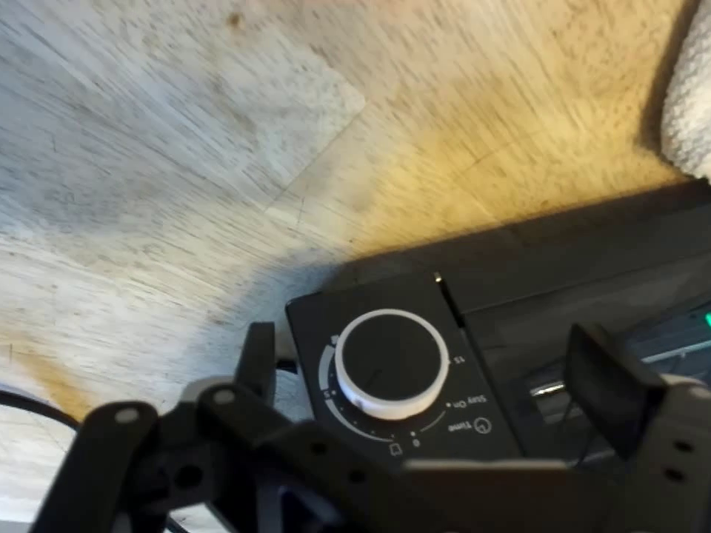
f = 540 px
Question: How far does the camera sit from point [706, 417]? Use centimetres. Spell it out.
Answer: eleven centimetres

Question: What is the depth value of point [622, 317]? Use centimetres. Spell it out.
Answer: twenty-five centimetres

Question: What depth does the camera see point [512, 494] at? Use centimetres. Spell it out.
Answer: nine centimetres

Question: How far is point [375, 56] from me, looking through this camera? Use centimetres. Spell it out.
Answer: twenty centimetres

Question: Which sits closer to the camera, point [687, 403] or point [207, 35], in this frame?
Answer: point [687, 403]

